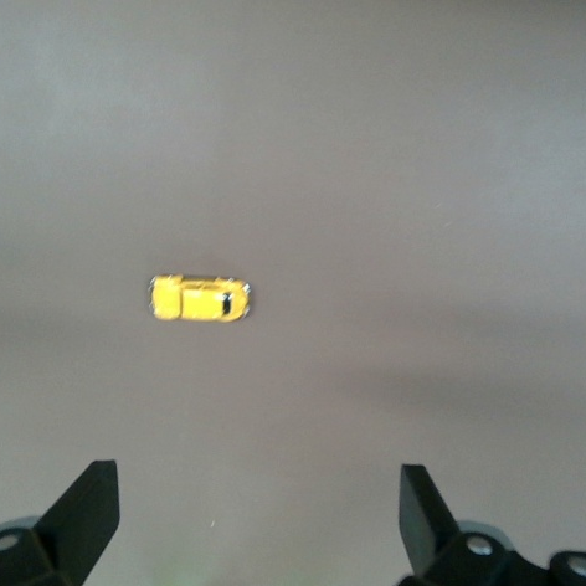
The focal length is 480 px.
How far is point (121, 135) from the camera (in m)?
0.51
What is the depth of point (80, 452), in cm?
59.5
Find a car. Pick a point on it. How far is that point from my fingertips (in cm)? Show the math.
Where the fingertips would meet: at (263, 474), depth: about 16.4 cm
Car: at (200, 299), depth: about 51.7 cm
Forward = object depth - fingertip depth = 51.7 - 16.4 = 35.3 cm
Right of the fingertips: about -9.1 cm
Down from the fingertips: about -6.0 cm
Total distance = sqrt(forward^2 + right^2 + down^2) = sqrt(35.3^2 + (-9.1)^2 + (-6.0)^2) = 36.9 cm
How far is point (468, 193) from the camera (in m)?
0.52
